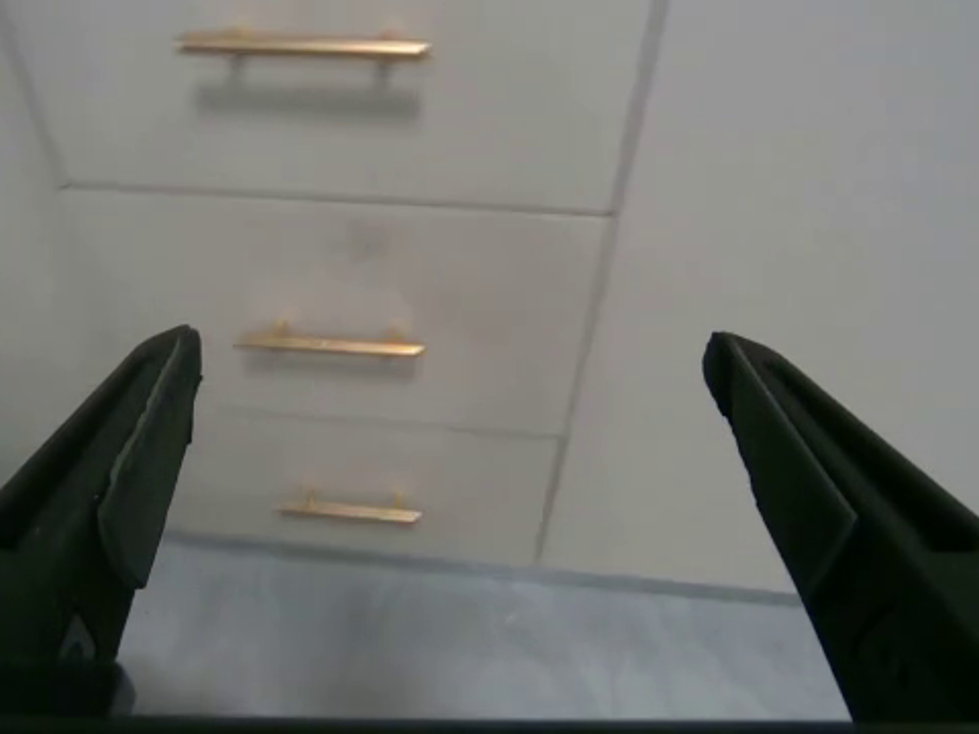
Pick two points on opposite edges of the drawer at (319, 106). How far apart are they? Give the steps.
Actual size ~ 36.7 cm
Edge pixels: (39, 106), (627, 106)
Apparent size = 627 - 39 = 588 px
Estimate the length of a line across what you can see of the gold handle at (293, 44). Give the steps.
Actual size ~ 14.1 cm
Edge pixels: (178, 40), (429, 50)
Apparent size = sqrt((429 - 178)**2 + (50 - 40)**2) = 251 px
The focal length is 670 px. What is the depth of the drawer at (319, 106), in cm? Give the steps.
Distance = focal length * actual size / apparent size = 670 * 36.7 / 588 = 41.8 cm
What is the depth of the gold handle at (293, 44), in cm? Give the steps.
Distance = focal length * actual size / apparent size = 670 * 14.1 / 251 = 37.6 cm
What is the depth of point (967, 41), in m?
0.35
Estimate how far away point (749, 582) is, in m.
0.69
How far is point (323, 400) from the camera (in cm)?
57.1
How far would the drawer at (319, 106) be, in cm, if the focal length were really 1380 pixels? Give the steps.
Distance = focal length * actual size / apparent size = 1380 * 36.7 / 588 = 86.1 cm
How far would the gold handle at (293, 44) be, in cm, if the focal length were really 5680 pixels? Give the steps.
Distance = focal length * actual size / apparent size = 5680 * 14.1 / 251 = 319.1 cm
